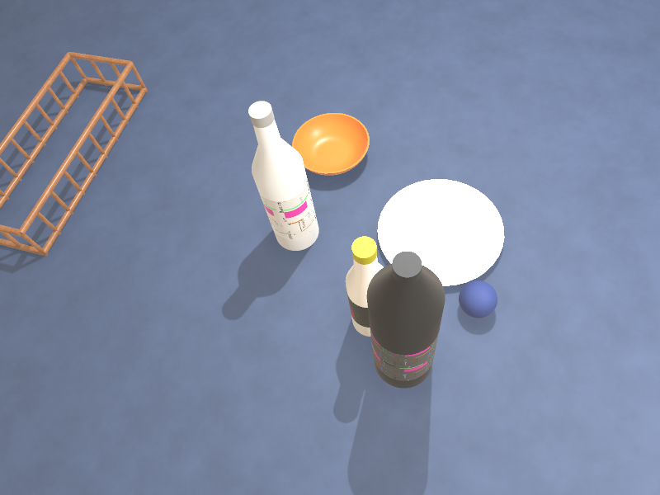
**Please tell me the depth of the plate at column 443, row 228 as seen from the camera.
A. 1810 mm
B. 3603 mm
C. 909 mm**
C. 909 mm

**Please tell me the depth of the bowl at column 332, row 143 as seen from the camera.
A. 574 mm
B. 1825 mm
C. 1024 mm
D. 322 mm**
C. 1024 mm

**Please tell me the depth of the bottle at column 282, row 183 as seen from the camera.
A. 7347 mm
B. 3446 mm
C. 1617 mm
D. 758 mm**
D. 758 mm

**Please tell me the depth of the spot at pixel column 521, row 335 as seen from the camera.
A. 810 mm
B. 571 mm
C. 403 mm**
A. 810 mm

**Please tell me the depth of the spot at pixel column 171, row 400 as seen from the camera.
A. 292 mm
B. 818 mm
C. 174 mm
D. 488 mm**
B. 818 mm

